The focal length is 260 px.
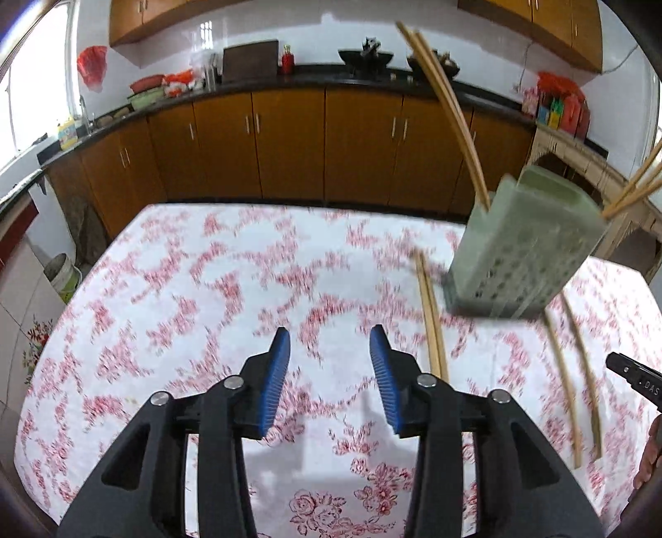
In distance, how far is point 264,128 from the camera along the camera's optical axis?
1.189 meters

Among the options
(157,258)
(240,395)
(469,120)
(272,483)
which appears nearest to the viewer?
(240,395)

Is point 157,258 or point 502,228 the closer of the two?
point 502,228

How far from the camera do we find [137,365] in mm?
174

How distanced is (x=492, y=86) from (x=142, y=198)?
2555mm

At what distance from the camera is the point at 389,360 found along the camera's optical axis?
9.4cm

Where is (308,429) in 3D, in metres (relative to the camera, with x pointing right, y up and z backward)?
(-0.015, -0.115, -0.156)

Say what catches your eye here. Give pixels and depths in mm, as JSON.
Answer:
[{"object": "pale green perforated holder", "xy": [525, 247], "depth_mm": 159}]

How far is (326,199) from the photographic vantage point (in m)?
1.496

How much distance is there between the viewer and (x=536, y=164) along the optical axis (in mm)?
984

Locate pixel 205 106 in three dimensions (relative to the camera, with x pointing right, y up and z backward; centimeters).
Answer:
(-69.5, 90.6, -108.8)

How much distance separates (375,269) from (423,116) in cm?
118.0

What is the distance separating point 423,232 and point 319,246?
0.139m

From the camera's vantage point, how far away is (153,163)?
129.7 centimetres

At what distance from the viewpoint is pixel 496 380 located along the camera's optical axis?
176mm

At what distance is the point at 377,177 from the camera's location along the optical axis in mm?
1350

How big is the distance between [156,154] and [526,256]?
6.250 ft

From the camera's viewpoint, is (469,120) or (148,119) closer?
(469,120)
